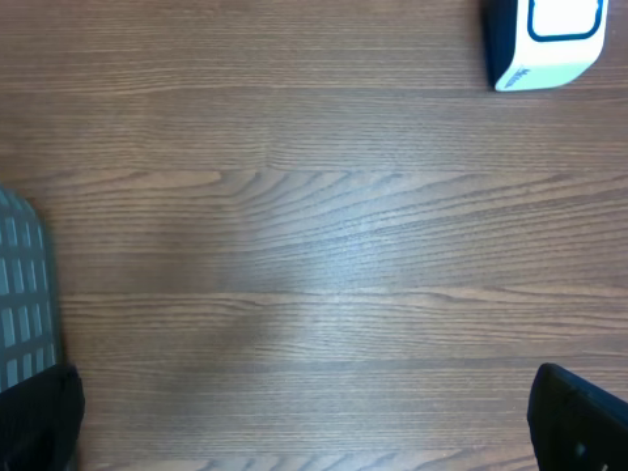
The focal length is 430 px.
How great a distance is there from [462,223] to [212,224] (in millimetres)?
259

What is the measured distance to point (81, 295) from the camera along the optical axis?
15.97 inches

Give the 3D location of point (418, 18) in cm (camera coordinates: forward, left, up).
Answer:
(46.2, -11.2, 23.5)

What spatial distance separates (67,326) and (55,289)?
38 millimetres

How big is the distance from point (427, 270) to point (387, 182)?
0.326ft

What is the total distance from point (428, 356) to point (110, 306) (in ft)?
1.054

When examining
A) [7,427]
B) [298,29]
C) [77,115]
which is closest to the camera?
[7,427]

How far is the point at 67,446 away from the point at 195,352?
0.337 metres

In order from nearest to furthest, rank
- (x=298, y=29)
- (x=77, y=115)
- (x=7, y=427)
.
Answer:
(x=7, y=427) → (x=77, y=115) → (x=298, y=29)

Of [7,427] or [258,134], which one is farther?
[258,134]

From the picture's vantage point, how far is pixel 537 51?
1.334 feet

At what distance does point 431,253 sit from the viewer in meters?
0.445

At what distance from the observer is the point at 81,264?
1.338 feet

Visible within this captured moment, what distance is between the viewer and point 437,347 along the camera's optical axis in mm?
438

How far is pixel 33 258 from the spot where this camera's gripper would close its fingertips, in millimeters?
337

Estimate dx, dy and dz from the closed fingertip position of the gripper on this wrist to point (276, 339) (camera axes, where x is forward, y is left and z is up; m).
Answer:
(0.327, 0.033, -0.069)

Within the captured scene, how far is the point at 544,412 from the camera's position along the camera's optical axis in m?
0.084

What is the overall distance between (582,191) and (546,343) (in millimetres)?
169

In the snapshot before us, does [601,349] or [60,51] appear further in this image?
[601,349]

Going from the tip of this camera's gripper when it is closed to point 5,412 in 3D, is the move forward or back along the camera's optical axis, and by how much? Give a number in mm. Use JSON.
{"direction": "back", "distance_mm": 24}

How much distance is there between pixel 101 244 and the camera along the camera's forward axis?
1.349 ft

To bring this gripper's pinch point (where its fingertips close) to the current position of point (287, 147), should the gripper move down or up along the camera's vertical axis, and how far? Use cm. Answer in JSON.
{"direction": "up", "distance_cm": 12.5}

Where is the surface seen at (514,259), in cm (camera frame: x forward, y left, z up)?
(45.3, -21.1, -2.6)

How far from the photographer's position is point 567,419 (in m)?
0.078

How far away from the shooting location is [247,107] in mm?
437

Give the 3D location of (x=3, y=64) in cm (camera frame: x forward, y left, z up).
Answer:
(41.4, 31.3, 17.2)

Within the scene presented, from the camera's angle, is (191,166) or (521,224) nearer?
(191,166)
